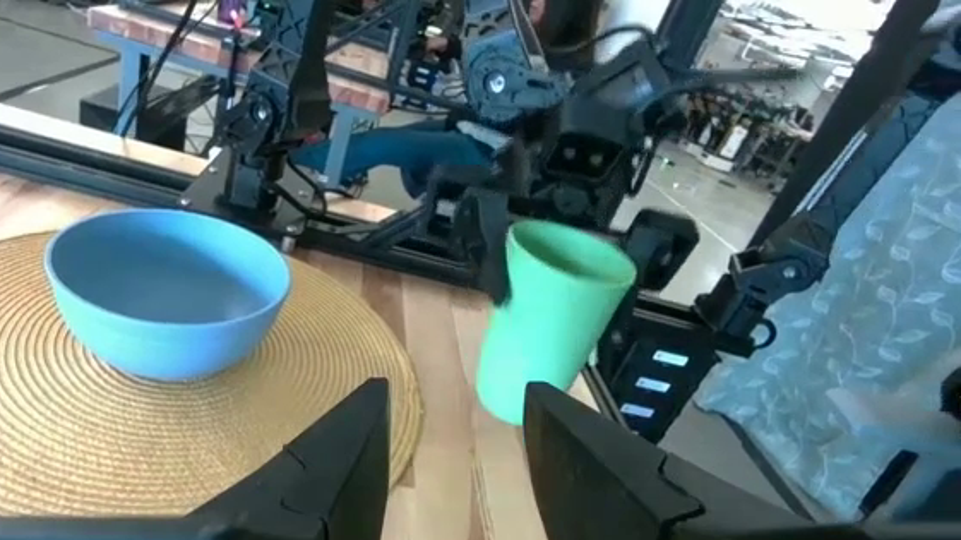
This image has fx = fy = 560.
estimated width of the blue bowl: 14.4 centimeters
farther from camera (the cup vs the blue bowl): The blue bowl
